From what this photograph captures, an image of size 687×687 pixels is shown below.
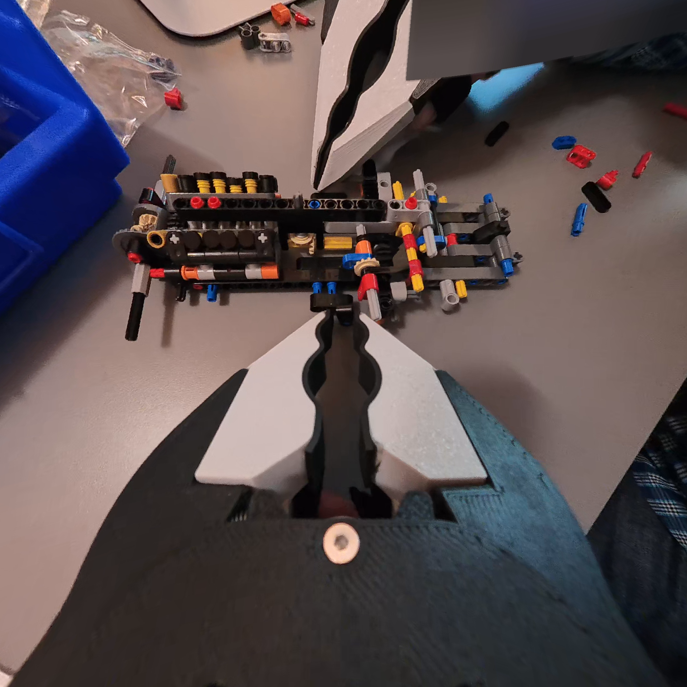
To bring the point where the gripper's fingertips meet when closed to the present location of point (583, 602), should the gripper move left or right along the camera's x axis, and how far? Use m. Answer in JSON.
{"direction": "right", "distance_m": 0.038}

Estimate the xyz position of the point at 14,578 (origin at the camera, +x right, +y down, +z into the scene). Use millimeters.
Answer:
(-138, 99, 121)

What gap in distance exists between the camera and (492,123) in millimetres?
212

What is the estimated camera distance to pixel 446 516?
0.192 feet

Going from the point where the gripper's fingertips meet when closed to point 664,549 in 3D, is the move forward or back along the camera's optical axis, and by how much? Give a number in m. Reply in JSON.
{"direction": "forward", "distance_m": 0.056}

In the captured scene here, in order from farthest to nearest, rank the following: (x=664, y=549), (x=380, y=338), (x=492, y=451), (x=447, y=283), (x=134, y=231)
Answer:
(x=664, y=549) → (x=447, y=283) → (x=134, y=231) → (x=380, y=338) → (x=492, y=451)

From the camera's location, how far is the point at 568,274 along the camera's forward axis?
0.180m

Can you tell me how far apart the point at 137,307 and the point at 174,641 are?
0.139 m

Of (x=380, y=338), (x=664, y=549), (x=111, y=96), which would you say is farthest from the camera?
(x=664, y=549)

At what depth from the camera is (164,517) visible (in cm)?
5.6

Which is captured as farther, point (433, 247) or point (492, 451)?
point (433, 247)

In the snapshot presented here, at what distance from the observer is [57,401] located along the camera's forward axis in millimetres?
141

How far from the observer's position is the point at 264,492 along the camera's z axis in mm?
60

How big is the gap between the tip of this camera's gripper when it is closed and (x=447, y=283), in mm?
60

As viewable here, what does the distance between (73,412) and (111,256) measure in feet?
0.283

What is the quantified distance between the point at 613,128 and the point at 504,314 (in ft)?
0.613

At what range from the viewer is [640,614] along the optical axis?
0.676 ft

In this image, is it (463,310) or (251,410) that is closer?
(251,410)

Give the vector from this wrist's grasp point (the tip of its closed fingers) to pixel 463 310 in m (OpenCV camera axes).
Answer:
(0.071, -0.004, 0.018)

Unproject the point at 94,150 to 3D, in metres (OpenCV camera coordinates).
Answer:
(-0.115, -0.089, 0.134)

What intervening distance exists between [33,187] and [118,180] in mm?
69

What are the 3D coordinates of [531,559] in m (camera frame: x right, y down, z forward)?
(0.033, 0.038, 0.051)

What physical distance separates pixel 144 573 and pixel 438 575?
1.92 inches

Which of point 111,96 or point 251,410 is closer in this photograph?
point 251,410

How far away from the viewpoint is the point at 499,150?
0.205 meters

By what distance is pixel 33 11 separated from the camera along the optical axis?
19.5 cm

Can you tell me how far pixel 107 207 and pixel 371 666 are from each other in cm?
22.7
